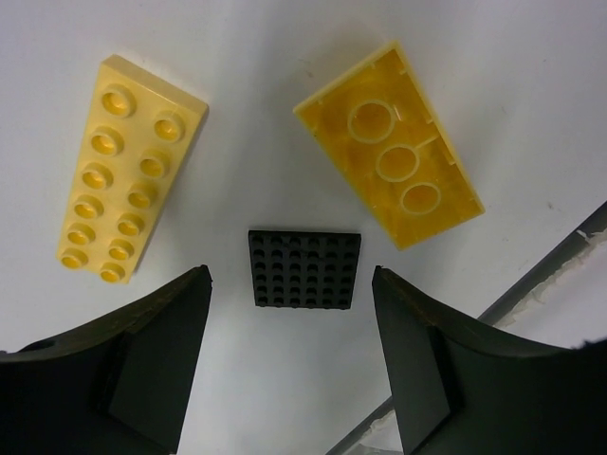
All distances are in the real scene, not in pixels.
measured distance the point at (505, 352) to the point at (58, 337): 0.087 m
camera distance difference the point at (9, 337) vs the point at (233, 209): 0.065 m
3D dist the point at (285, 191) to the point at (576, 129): 0.103 m
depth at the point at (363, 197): 0.117 m
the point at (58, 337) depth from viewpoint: 0.078 m
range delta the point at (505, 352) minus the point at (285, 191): -0.082 m
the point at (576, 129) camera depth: 0.125 m
